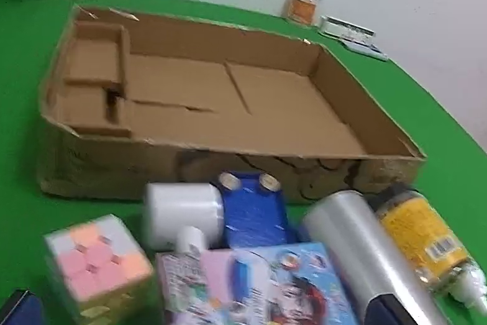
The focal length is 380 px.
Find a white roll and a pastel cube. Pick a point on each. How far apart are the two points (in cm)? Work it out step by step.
White roll: at (181, 214), depth ≈ 28.9 cm
Pastel cube: at (97, 273), depth ≈ 22.9 cm
Gap across the image ≈ 6.0 cm
Depth gap = 28.9 - 22.9 = 6.0 cm
Straight-line distance = √(gap across the image² + depth gap²) = √(6.0² + 6.0²) = 8.5 cm
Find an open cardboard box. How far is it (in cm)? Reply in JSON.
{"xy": [212, 99], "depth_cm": 52.5}
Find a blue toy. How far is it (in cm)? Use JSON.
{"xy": [253, 210], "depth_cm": 31.3}
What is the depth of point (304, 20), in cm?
100.2
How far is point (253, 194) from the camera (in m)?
0.323
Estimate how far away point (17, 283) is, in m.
0.259
